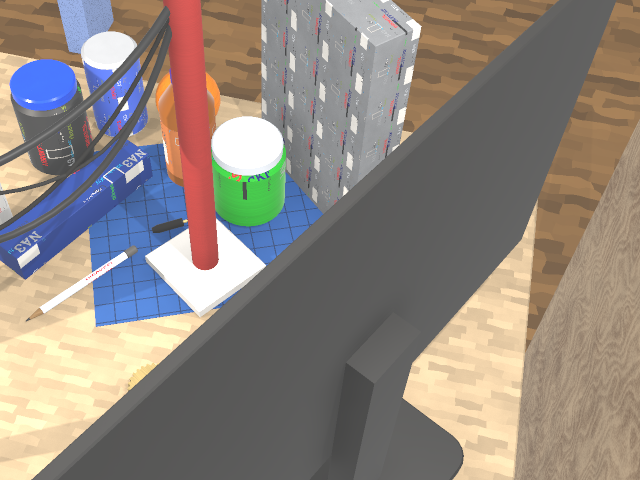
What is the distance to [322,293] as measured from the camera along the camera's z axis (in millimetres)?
481

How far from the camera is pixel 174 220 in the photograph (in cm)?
100.3

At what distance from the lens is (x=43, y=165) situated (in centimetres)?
102.9

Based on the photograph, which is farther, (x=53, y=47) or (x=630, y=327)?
(x=53, y=47)

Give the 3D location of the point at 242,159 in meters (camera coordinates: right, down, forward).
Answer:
(-0.085, -0.088, 0.938)

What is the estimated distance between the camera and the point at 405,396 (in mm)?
893

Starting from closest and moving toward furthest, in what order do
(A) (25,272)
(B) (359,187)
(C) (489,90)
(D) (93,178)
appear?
1. (B) (359,187)
2. (C) (489,90)
3. (D) (93,178)
4. (A) (25,272)

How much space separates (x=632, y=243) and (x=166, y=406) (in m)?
0.70

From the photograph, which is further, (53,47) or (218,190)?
(53,47)

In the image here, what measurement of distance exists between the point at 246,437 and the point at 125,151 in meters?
0.58

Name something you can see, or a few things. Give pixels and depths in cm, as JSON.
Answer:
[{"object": "box", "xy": [336, 87], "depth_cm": 86.6}, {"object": "plug", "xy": [169, 225], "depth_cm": 99.9}]

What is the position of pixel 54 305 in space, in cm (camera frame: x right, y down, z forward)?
(-28.7, 7.1, 93.0)

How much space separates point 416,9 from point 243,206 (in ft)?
5.82

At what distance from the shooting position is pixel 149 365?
875mm

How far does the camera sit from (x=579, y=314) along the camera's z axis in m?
1.14

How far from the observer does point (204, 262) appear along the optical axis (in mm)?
945

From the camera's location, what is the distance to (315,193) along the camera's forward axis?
3.362ft

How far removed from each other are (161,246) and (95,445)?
62.6cm
